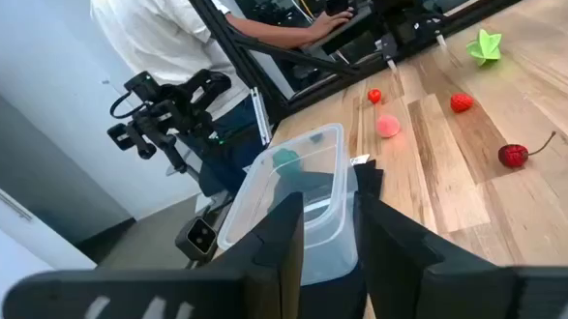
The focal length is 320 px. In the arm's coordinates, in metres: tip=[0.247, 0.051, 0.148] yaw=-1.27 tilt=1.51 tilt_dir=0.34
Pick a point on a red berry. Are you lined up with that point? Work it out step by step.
Red berry: at (463, 101)
Going straight down, the gripper lands: below the image
Error right in the image ≈ 0.142 m
Error up in the image ≈ 0.299 m
Image right, in the arm's axes = (cos(yaw), sin(yaw)) = (cos(-1.27), sin(-1.27)) = (0.296, -0.955)
Image up, in the arm's axes = (-sin(yaw), cos(yaw)) = (0.955, 0.296)
Move = error right × image right + error up × image up = 0.142 × (0.296, -0.955) + 0.299 × (0.955, 0.296) = (0.328, -0.047) m
New position = tip + move = (0.247, 0.051) + (0.328, -0.047) = (0.575, 0.004) m
Distance to move = √(0.328² + (-0.047)²) = 0.331 m
Lined up (within 0.02 m)? 0.331 ≥ 0.02, so no
